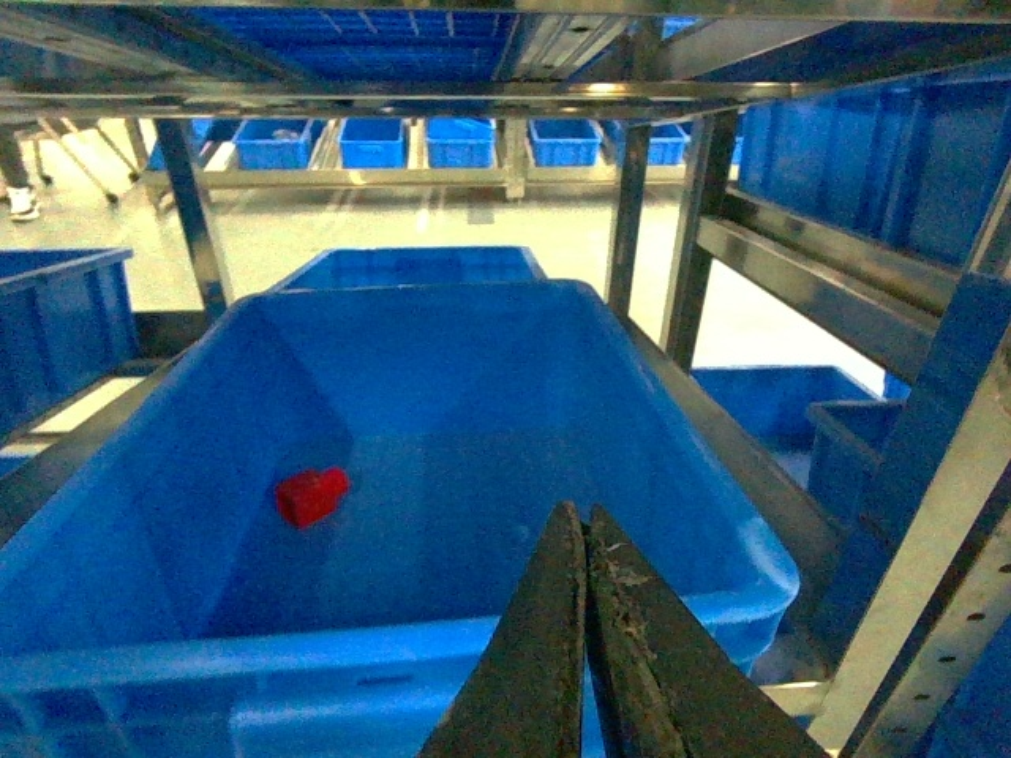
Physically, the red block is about 6.4 centimeters in length.
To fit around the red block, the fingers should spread 4.3 centimeters.
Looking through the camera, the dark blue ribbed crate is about 34.4 centimeters away.
